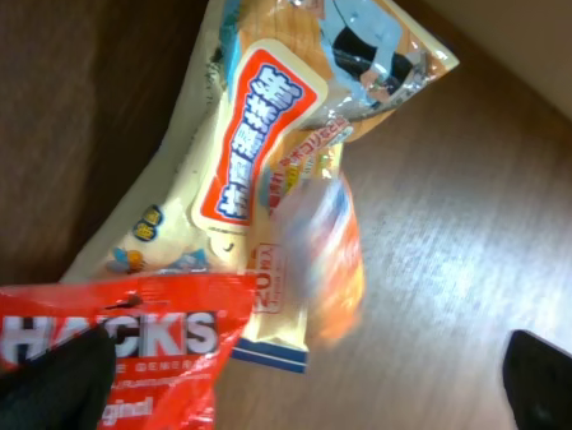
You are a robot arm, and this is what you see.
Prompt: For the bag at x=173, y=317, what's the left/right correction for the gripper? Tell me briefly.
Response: Something like 6.1 cm left.

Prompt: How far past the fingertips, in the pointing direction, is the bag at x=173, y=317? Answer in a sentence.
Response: That'd be 7.6 cm.

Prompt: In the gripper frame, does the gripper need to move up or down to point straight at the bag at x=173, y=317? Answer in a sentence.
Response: Move down.

